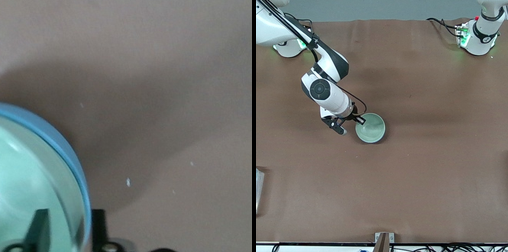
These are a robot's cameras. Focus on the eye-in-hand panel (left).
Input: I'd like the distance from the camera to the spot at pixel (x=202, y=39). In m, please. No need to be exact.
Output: 0.19 m.
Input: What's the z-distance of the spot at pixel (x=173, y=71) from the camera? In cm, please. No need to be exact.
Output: 19 cm.
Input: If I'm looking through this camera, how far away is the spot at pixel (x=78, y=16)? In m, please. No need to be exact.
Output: 0.18 m.
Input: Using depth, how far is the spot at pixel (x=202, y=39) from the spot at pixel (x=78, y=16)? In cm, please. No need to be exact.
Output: 8 cm.
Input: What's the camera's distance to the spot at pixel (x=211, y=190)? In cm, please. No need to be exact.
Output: 22 cm.
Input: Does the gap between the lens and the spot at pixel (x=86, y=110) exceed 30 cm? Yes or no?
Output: No.
